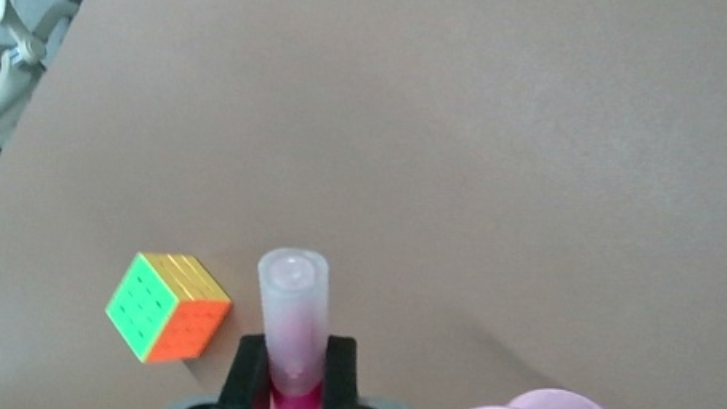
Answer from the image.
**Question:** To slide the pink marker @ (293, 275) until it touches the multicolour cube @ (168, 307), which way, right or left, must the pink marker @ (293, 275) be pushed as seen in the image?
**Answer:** left

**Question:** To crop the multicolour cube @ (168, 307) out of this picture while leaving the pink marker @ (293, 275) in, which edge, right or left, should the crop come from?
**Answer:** left

